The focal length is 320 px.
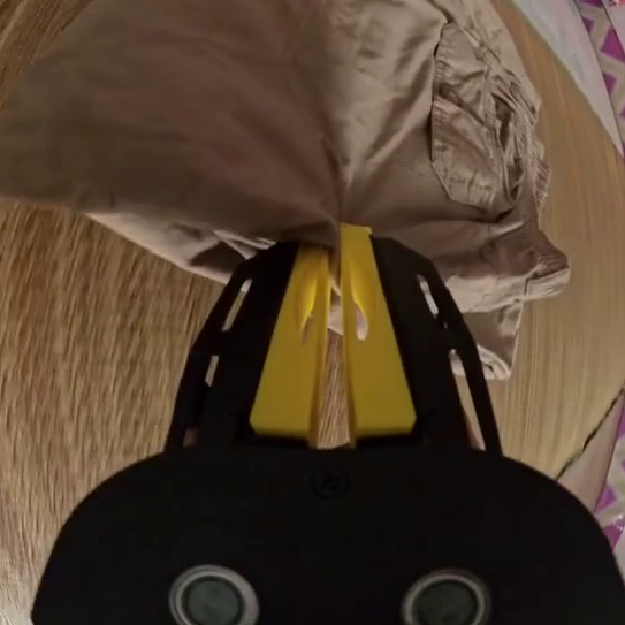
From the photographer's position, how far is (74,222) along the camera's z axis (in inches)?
6.83

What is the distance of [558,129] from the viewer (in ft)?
1.739

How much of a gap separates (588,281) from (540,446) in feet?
1.372

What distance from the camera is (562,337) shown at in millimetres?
543

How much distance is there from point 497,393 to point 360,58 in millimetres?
456

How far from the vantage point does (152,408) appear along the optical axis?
0.208 m

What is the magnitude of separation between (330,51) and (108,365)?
0.314 metres

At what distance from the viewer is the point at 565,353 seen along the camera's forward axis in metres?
0.562

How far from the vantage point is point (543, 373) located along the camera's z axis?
506 mm

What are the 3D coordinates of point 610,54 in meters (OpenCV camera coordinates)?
(1.663, -1.312, 0.912)

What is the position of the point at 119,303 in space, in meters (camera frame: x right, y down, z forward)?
(-0.124, -0.001, 0.193)

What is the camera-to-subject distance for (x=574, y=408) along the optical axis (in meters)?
0.632

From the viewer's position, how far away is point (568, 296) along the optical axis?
0.547 m

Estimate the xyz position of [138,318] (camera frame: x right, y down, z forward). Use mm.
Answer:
(-113, 8, 200)

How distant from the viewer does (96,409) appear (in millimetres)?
193

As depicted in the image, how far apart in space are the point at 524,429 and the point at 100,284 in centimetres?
62.1
